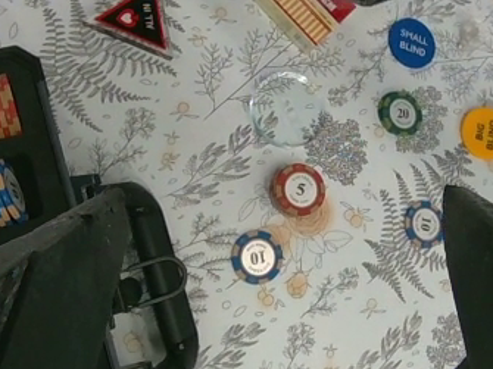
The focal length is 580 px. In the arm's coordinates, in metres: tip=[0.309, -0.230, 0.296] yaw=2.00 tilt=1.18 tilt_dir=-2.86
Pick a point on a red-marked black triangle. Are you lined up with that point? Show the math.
Red-marked black triangle: pixel (136, 16)
Spot straight below the gripper: (154, 261)
Gap right in the image: about -0.023 m
Gap up in the image: about 0.182 m
Image right, in the arm's axes = (cos(yaw), sin(yaw)) = (cos(2.00), sin(2.00)) = (-0.416, 0.909)
Image up, in the arm's axes = (-sin(yaw), cos(yaw)) = (-0.909, -0.416)
Move = gap right * image right + gap up * image up = -0.023 * (-0.416, 0.909) + 0.182 * (-0.909, -0.416) = (-0.156, -0.097) m
New position = tip + move = (0.309, -0.230) + (-0.156, -0.097) = (0.153, -0.327) m
Distance to move = sqrt((-0.156)^2 + (-0.097)^2) = 0.184 m
Lined up (within 0.02 m)? 0.184 >= 0.02, so no
